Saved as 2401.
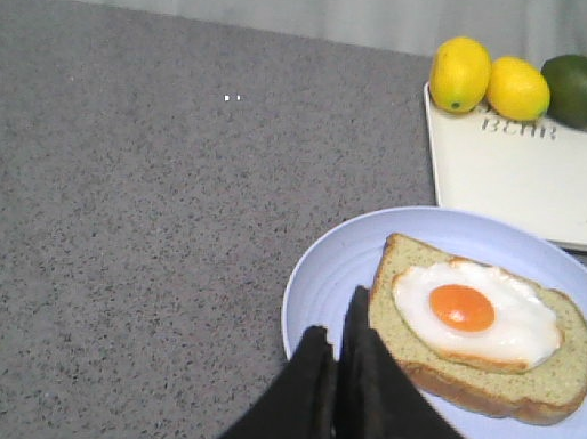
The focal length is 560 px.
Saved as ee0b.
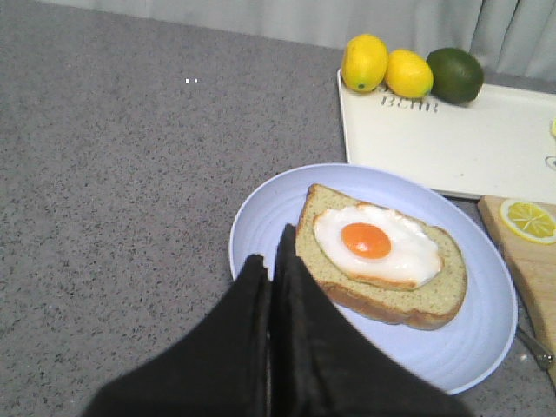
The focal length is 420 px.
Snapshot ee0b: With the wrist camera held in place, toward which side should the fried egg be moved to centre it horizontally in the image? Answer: Left
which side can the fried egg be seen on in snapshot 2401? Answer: Right
